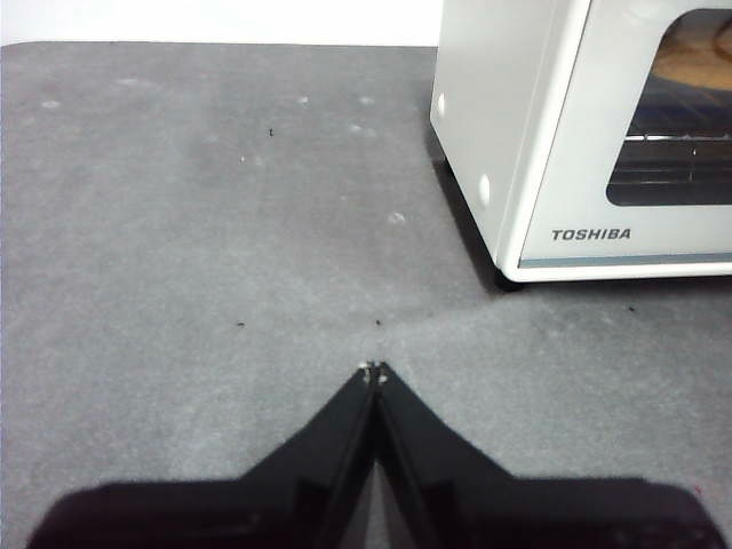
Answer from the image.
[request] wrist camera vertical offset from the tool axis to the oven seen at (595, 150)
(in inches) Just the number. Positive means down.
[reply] -1.7
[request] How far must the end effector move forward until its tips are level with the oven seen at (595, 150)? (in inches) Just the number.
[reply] 4.9
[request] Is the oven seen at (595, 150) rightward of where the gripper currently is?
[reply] yes
